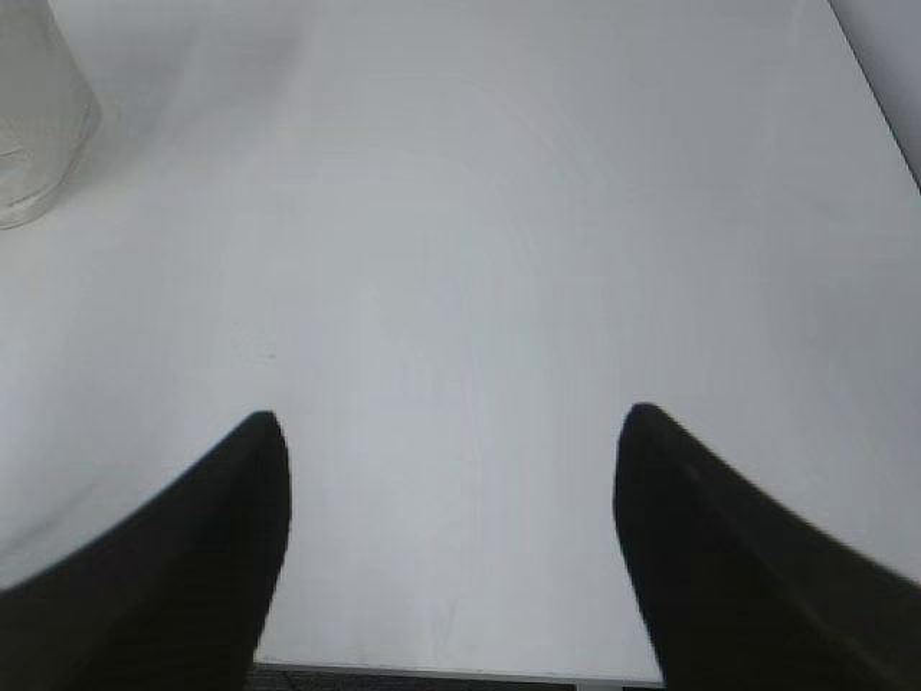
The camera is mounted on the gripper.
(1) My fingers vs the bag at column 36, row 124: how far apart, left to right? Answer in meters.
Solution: 0.234 meters to the left
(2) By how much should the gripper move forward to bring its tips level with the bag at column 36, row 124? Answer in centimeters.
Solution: 32.3 centimeters
